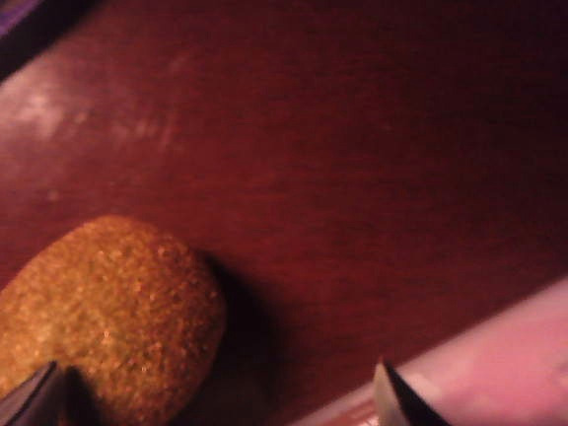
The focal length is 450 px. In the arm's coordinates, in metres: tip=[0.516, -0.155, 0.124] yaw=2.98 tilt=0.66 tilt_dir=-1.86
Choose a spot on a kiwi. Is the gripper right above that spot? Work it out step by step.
Kiwi: pixel (99, 319)
Where the gripper would land: (216, 346)
Offset right in the picture ≈ -0.028 m
Offset up in the picture ≈ 0.009 m
Picture right, in the arm's axes = (cos(yaw), sin(yaw)) = (cos(2.98), sin(2.98)) = (-0.987, 0.161)
Picture up, in the arm's axes = (-sin(yaw), cos(yaw)) = (-0.161, -0.987)
Move = offset right * picture right + offset up * picture up = -0.028 * (-0.987, 0.161) + 0.009 * (-0.161, -0.987) = (0.026, -0.013) m
New position = tip + move = (0.516, -0.155) + (0.026, -0.013) = (0.542, -0.168) m
Distance to move = sqrt(0.026^2 + (-0.013)^2) = 0.029 m
Lined up (within 0.02 m)? 0.029 >= 0.02, so no
